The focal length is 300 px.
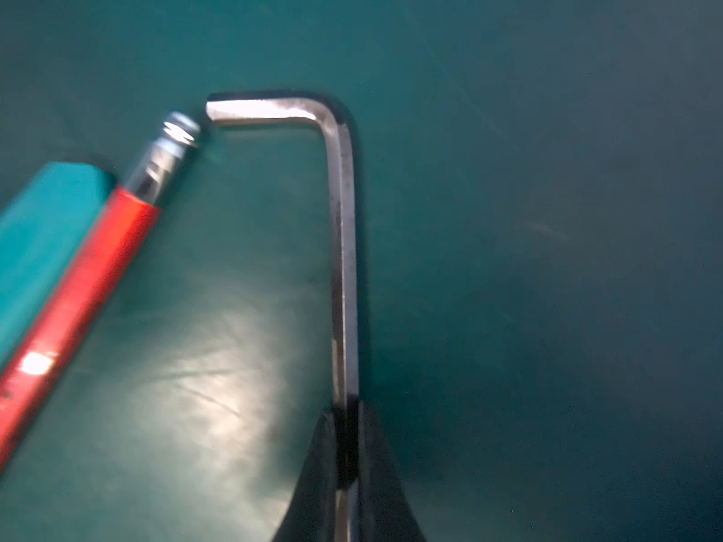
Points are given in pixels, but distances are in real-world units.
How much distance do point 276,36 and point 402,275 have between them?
84mm

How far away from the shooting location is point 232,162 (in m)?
0.09

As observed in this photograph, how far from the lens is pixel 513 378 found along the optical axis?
0.10m

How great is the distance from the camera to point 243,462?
96 millimetres

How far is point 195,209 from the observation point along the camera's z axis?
9.4 centimetres

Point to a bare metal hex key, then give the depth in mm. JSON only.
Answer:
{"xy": [343, 258], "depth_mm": 95}

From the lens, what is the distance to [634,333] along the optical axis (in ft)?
0.34

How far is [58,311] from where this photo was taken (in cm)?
8.6

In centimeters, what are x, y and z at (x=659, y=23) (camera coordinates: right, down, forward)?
(9.6, -7.6, 10.4)

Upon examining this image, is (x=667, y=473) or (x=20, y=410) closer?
(x=20, y=410)

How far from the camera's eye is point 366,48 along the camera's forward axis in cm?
9.7

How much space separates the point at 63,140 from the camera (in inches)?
3.53

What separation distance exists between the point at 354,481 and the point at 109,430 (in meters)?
0.08

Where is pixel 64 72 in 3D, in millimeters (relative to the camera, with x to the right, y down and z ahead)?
(-98, -62, 89)

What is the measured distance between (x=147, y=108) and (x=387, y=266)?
9.2 cm

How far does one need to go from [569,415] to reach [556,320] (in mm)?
28
